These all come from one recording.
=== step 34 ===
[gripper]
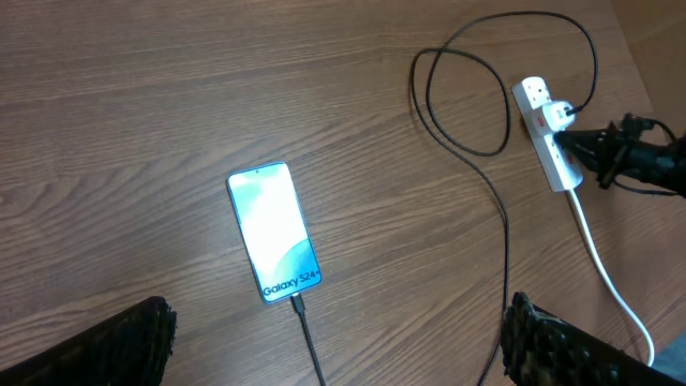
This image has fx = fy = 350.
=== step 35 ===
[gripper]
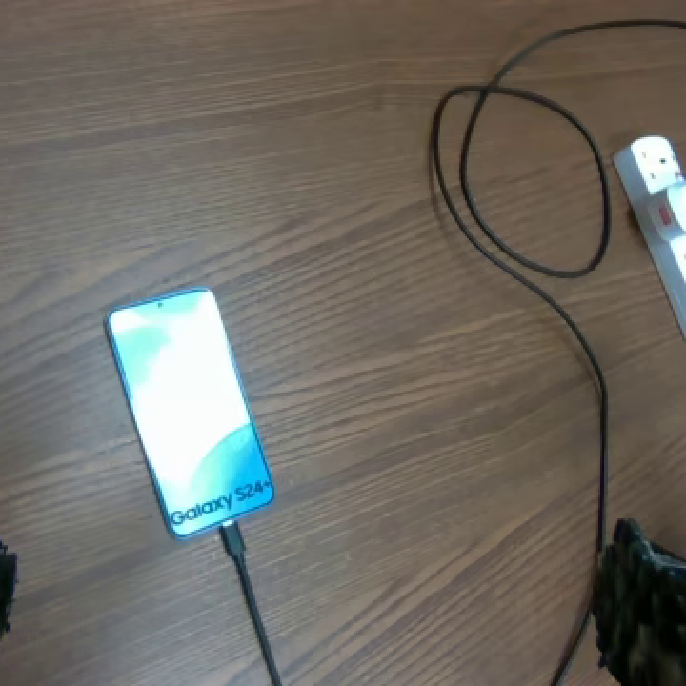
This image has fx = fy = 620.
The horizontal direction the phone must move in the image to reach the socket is right.
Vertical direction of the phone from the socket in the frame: down
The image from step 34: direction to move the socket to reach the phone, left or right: left
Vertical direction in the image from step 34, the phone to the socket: up.
